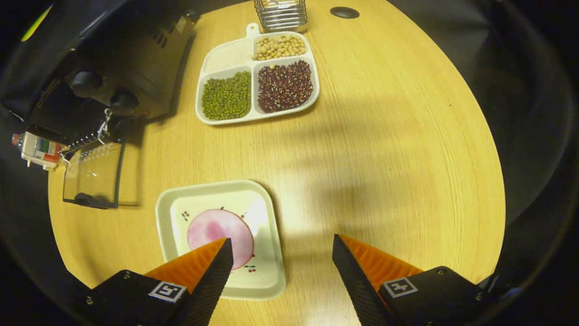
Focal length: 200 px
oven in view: yep
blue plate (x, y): can't see any blue plate
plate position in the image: column 259, row 278
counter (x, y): column 389, row 135
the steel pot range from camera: not in the image
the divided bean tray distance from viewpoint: 8.8 in
